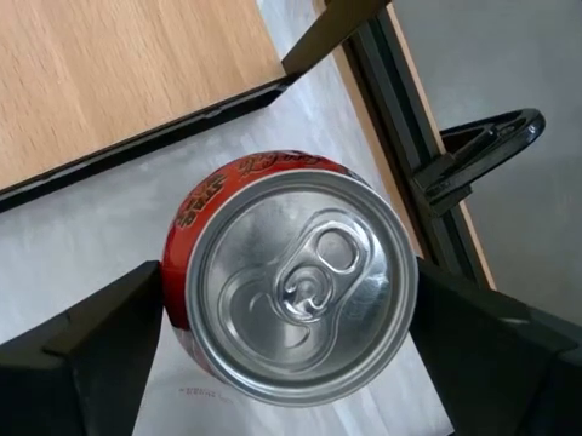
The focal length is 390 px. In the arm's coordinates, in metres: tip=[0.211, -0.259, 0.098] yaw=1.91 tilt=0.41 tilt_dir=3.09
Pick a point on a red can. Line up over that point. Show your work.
Red can: at (287, 285)
Where the gripper would land: (281, 283)
Offset right in the picture ≈ -0.002 m
Offset up in the picture ≈ 0.002 m
Picture right, in the arm's axes = (cos(yaw), sin(yaw)) = (cos(1.91), sin(1.91)) = (-0.333, 0.943)
Picture up, in the arm's axes = (-sin(yaw), cos(yaw)) = (-0.943, -0.333)
Move = offset right * picture right + offset up * picture up = -0.002 * (-0.333, 0.943) + 0.002 * (-0.943, -0.333) = (-0.001, -0.003) m
Target = tip + move = (0.211, -0.259) + (-0.001, -0.003) = (0.210, -0.262) m
Length of the move = sqrt((-0.001)^2 + (-0.003)^2) = 0.003 m
Lined up to begin with (within 0.02 m)? 0.003 < 0.02, so yes
